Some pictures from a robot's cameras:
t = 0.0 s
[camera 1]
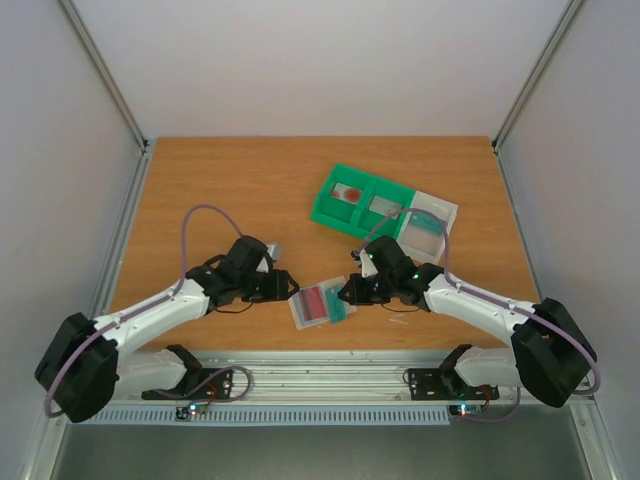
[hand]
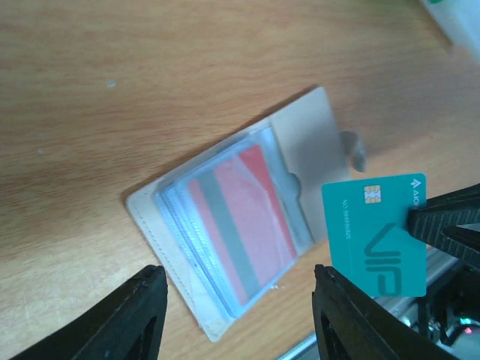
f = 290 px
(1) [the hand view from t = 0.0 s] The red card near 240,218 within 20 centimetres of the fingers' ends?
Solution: Yep.
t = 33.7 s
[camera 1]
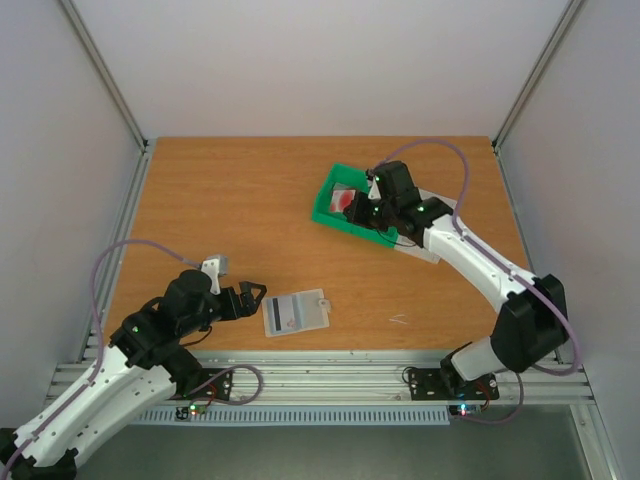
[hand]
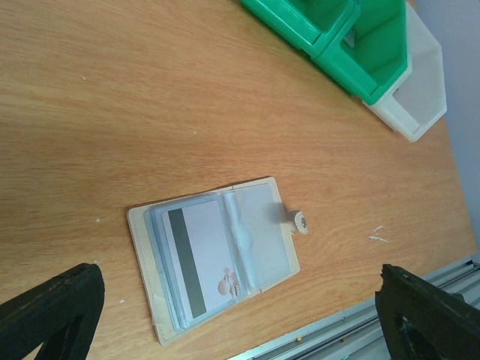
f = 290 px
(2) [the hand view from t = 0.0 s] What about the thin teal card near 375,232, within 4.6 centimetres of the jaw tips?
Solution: Nope.
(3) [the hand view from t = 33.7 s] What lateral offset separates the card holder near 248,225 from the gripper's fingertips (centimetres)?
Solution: Right: 0.7 centimetres.
